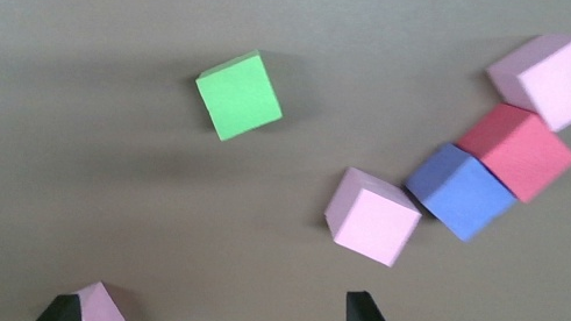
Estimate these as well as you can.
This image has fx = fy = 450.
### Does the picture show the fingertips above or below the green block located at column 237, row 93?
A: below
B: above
A

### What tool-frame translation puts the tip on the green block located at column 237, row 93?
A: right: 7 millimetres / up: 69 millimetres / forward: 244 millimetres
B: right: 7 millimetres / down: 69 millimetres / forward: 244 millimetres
A

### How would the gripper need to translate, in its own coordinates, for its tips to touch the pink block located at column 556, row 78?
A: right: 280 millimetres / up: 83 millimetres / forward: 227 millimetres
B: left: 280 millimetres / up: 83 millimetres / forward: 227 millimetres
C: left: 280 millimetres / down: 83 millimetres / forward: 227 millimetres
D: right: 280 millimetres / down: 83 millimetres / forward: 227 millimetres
A

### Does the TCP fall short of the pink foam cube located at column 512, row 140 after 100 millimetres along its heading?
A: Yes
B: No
A

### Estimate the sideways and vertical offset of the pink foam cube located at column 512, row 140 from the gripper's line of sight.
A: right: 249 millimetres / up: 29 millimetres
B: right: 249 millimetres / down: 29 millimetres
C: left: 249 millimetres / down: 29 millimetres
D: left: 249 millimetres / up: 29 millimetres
A

